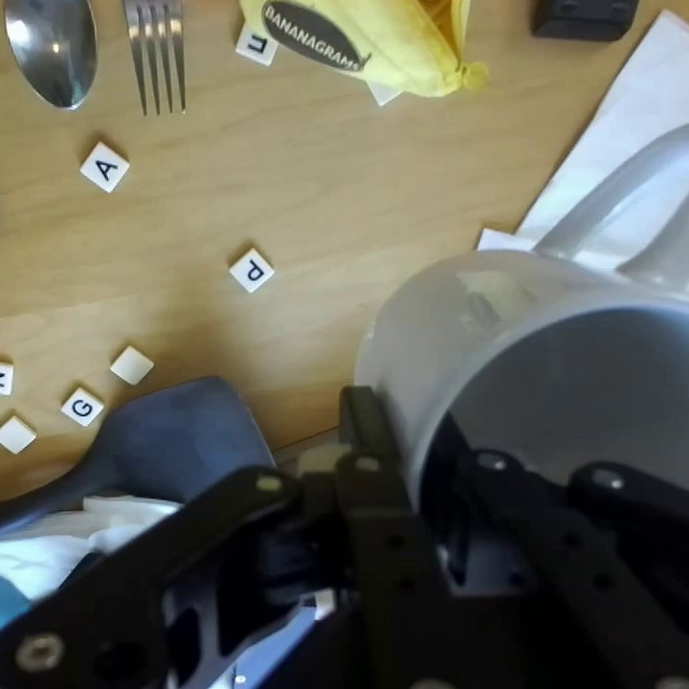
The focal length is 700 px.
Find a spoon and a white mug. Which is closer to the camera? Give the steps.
Spoon: at (52, 27), depth ~ 32.5 cm
White mug: at (583, 365), depth ~ 19.6 cm
Compare the depths: 19.6 < 32.5
Closer to the camera: white mug
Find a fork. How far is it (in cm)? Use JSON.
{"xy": [166, 32], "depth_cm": 33.8}
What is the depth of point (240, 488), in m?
0.117
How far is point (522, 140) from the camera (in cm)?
37.4
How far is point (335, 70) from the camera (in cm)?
33.8
